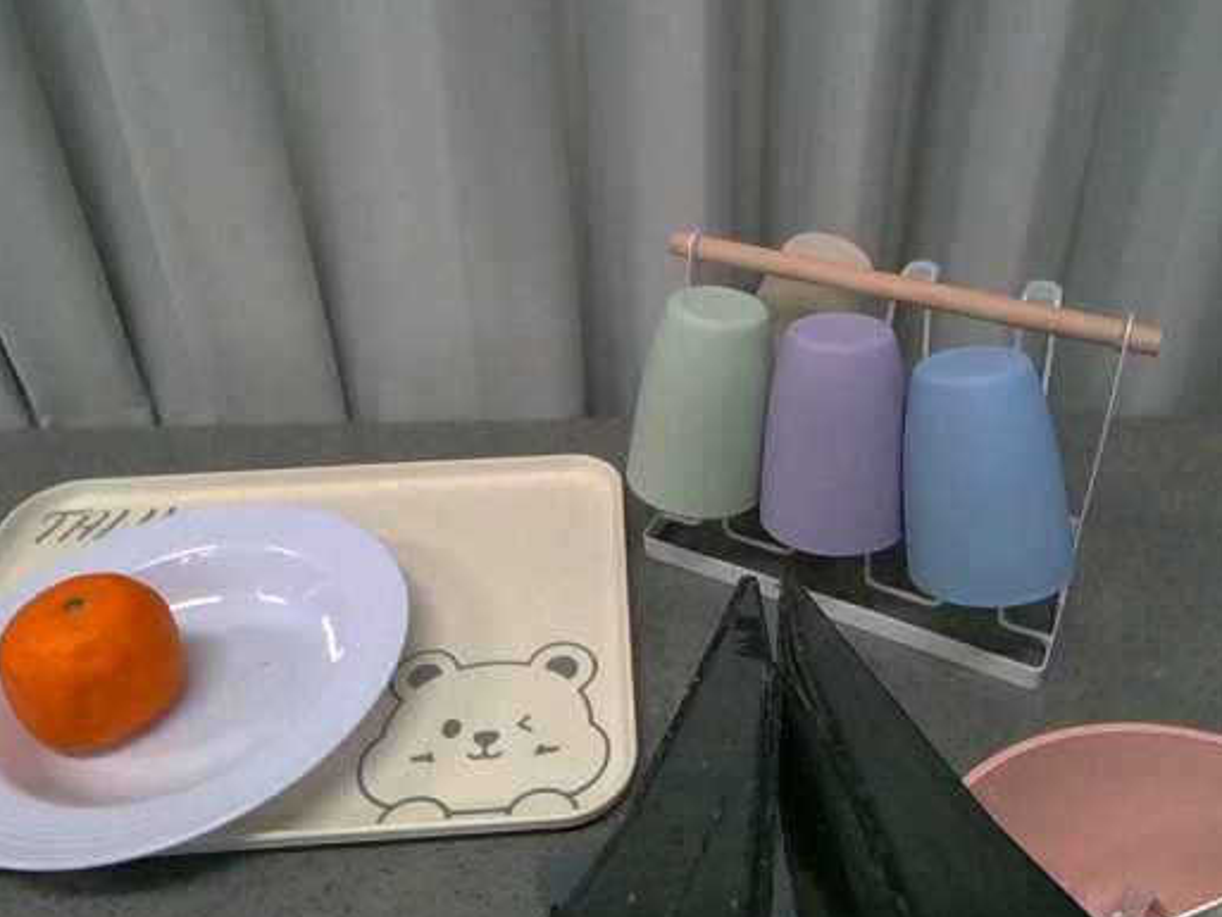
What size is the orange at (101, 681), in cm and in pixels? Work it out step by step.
Real size ≈ 7.7 cm
Endpoints: (55, 587), (129, 736)
Apparent size = √((129 - 55)² + (736 - 587)²) = 166 px
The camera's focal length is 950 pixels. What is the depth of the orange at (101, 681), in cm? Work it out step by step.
Depth = focal length × real size / apparent size = 950 × 7.7 / 166 = 44.1 cm
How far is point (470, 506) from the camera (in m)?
0.609
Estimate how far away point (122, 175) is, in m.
0.610
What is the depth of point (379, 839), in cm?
39.9
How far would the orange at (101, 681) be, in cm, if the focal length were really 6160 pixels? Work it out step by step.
Depth = focal length × real size / apparent size = 6160 × 7.7 / 166 = 285.7 cm
